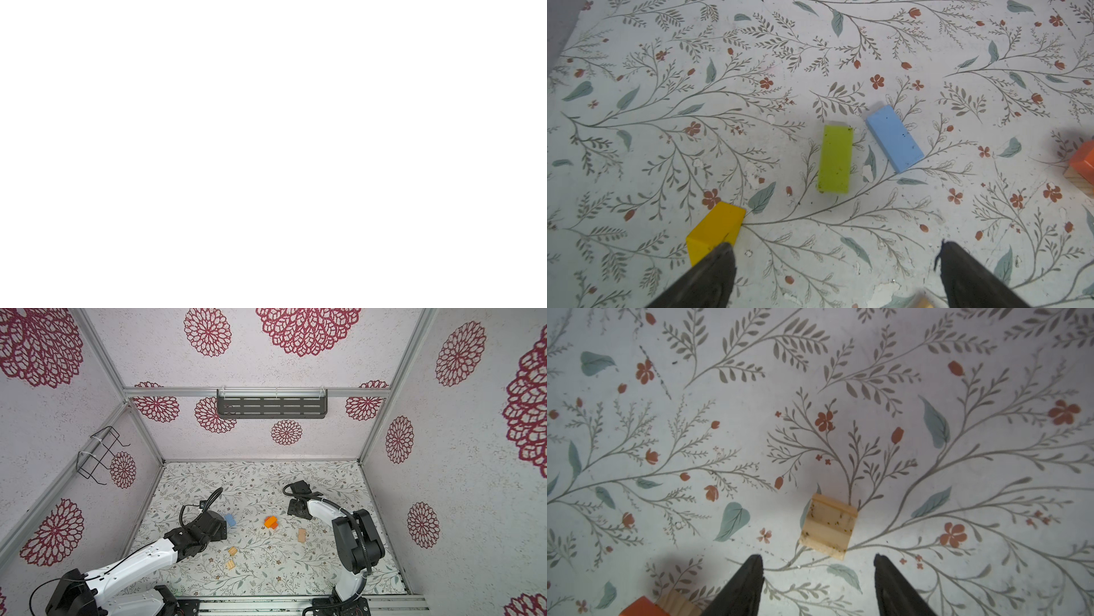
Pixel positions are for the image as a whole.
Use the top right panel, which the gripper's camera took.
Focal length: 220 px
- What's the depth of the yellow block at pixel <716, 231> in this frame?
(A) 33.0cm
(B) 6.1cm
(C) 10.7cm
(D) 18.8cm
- D
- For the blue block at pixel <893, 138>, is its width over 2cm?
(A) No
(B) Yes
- B
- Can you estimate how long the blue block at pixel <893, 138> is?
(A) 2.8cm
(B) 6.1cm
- B
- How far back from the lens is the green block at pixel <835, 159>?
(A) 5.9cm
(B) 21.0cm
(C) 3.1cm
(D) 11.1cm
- B
